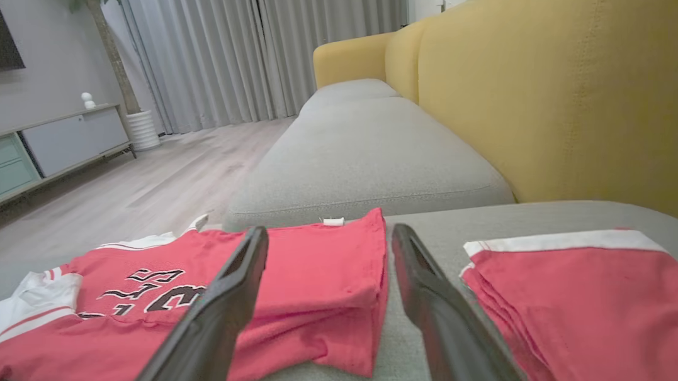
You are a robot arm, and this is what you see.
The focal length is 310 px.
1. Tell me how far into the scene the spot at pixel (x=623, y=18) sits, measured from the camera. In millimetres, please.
401 mm
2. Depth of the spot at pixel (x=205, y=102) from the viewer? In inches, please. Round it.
144 in
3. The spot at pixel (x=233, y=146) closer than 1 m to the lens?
no
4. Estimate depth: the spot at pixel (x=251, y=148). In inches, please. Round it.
97 in
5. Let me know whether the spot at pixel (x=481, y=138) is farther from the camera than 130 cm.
no
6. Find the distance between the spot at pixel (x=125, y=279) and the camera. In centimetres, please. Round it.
32 cm
